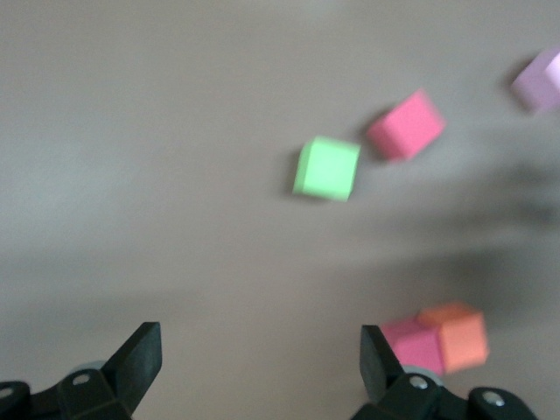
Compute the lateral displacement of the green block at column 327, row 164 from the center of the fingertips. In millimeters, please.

66mm right.

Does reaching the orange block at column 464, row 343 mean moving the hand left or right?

Right.

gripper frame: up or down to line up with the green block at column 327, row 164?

Up.

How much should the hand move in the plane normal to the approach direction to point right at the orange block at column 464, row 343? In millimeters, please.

255mm right / 138mm down.

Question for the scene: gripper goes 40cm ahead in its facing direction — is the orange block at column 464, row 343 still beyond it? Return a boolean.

False

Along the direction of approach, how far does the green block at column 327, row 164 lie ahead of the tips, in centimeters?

26.9cm.

